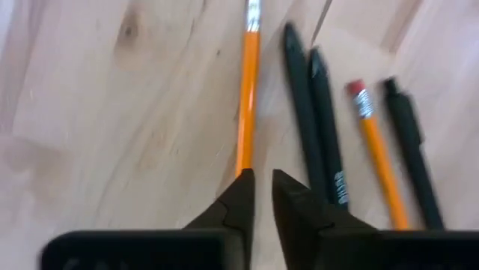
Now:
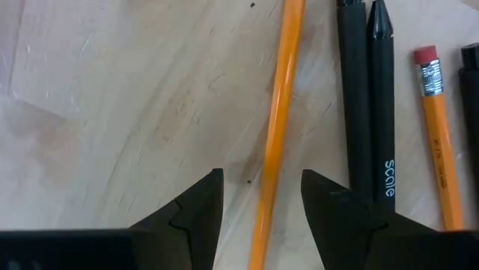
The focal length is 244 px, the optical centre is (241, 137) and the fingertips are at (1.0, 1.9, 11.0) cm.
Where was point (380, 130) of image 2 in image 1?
[328, 147]
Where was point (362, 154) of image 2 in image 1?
[316, 168]
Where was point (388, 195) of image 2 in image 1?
[341, 203]
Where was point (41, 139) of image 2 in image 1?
[36, 172]
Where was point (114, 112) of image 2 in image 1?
[103, 146]
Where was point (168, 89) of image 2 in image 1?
[152, 122]
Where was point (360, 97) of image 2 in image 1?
[309, 121]
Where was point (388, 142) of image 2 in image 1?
[335, 157]
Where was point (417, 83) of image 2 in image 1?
[355, 108]
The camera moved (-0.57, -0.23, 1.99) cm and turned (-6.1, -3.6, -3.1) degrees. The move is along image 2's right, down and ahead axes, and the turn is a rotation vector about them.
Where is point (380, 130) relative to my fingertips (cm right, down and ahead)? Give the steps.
Same point in image 1: (328, 147)
Lens distortion: small
With the camera's turn undone = (328, 147) rotated by (6.1, 3.6, 3.1) degrees = (346, 126)
Parallax in x = 346 - 380 = -34 px
Pixels from centre = 346 - 241 = 105 px
Depth = (focal length · move right - pixels from centre · move ahead) / parallax = (244 · (-0.57) - 105 · 1.99) / (-34) = (-139.08 - 208.95) / (-34) = -348.03 / (-34) = 10.2 cm
Right of the camera = (x - centre x) · depth / focal length = (380 - 241) · 10.2 / 244 = 5.8 cm
Down from the camera = (y - centre y) · depth / focal length = (130 - 137) · 10.2 / 244 = -0.3 cm
Offset = (right, down, depth) - fingertips = (5.8, -0.3, 10.2) - (1.0, 1.9, 11.0) = (4.8, -2.2, -0.8) cm
Is that point where the fingertips would close? no
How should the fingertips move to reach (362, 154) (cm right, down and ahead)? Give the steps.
Same point in image 1: (316, 168)
Lens distortion: small
With the camera's turn undone = (316, 168) rotated by (6.1, 3.6, 3.1) degrees = (331, 147)
Parallax in x = 331 - 362 = -31 px
Pixels from centre = 331 - 241 = 90 px
Depth = (focal length · move right - pixels from centre · move ahead) / parallax = (244 · (-0.57) - 90 · 1.99) / (-31) = (-139.08 - 179.1) / (-31) = -318.18 / (-31) = 10.3 cm
Right of the camera = (x - centre x) · depth / focal length = (362 - 241) · 10.3 / 244 = 5.1 cm
Down from the camera = (y - centre y) · depth / focal length = (154 - 137) · 10.3 / 244 = 0.7 cm
Offset = (right, down, depth) - fingertips = (5.1, 0.7, 10.3) - (1.0, 1.9, 11.0) = (4.1, -1.2, -0.7) cm
Is that point where the fingertips would close? maybe
